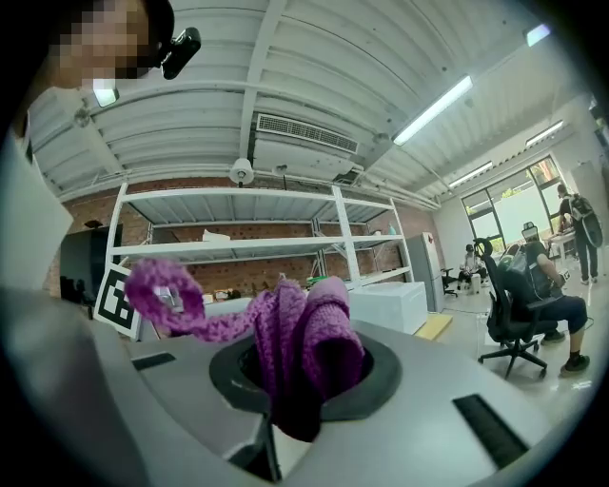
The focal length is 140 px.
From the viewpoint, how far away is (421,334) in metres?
0.564

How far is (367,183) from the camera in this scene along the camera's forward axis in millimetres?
2329

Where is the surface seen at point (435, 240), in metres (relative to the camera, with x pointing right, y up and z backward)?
(4.089, 0.133, -3.728)

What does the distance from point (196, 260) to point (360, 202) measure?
6.138ft

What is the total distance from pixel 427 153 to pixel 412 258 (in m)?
2.042

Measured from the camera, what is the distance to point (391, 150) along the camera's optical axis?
1.745 metres

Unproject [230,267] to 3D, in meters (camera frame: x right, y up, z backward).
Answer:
(-0.842, -0.255, -1.428)

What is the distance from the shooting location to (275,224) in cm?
175.3

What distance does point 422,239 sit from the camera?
2127mm

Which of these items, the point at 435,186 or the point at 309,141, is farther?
the point at 435,186

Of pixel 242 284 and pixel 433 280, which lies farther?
pixel 433 280

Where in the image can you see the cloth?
(309, 333)

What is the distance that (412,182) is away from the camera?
298.3 cm

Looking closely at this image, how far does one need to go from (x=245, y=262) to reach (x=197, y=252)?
627 mm

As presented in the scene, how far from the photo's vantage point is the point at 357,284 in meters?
1.212

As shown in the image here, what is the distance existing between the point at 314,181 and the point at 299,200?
2.740 ft

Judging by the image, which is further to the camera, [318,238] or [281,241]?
[318,238]

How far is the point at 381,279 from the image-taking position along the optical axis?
1.345 metres
